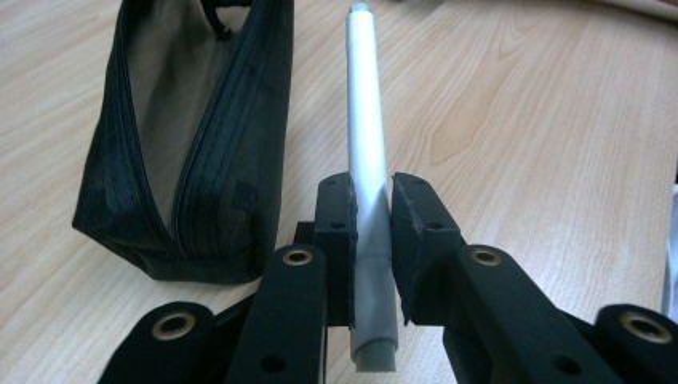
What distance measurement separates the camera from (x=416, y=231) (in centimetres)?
7.8

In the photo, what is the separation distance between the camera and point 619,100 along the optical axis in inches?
9.69

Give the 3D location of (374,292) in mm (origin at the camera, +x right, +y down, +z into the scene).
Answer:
(10, 27, 93)

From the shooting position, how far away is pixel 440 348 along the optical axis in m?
0.150

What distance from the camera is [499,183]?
7.88 inches

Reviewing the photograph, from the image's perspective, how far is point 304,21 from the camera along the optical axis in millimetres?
281

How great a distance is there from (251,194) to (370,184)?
0.136 feet

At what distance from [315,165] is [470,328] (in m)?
0.144

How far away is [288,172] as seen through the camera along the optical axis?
197 mm

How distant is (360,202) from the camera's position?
4.45 inches

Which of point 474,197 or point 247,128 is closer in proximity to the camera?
point 247,128

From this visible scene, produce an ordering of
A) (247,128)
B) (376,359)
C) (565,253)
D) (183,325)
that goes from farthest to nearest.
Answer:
(565,253)
(247,128)
(376,359)
(183,325)

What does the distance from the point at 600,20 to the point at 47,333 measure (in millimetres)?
443

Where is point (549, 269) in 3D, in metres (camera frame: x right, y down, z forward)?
(0.105, 0.039, 0.173)

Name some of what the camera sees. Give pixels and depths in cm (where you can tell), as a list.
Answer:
- silver-grey pen (366, 127)
- case (199, 136): 11.8 cm

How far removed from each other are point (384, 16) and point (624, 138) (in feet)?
0.646

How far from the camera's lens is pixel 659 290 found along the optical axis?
169mm

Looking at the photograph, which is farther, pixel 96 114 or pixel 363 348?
pixel 96 114
